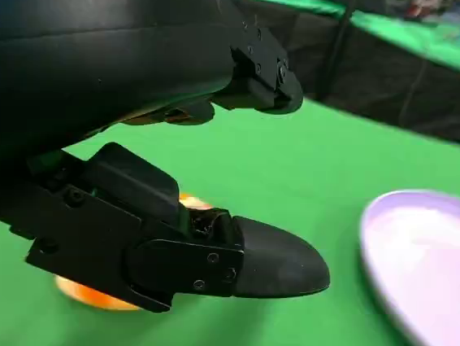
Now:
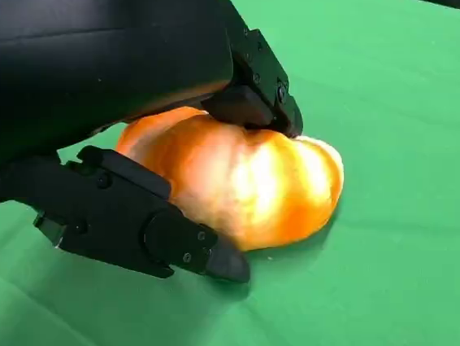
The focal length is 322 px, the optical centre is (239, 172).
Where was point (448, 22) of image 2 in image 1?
[316, 120]
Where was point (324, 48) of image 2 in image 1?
[224, 136]
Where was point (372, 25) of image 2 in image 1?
[262, 119]
